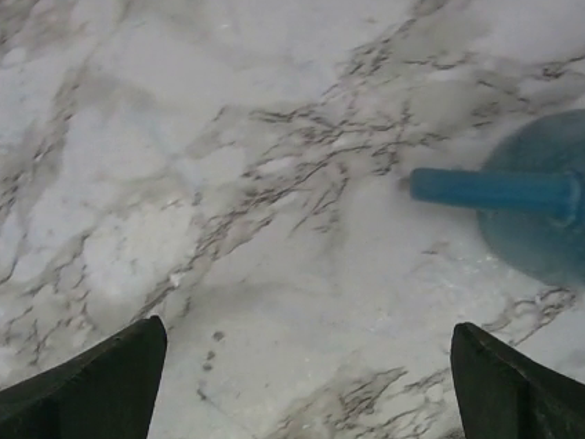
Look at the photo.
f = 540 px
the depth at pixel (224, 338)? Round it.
29 cm
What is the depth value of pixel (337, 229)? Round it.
28 cm
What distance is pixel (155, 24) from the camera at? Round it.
28 cm
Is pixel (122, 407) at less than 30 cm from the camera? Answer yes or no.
yes
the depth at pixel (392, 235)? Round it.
28 cm
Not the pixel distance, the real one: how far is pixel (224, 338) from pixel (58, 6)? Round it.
19 cm
